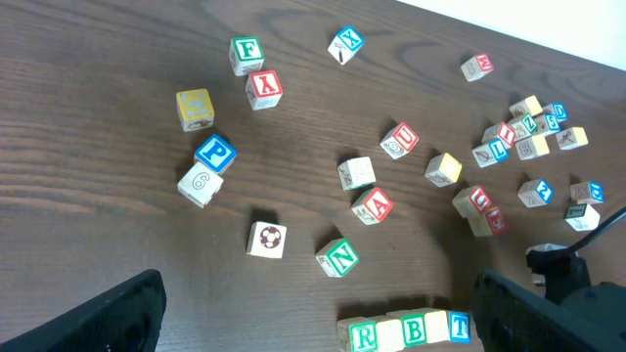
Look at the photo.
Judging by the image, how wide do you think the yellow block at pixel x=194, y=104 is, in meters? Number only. 0.03
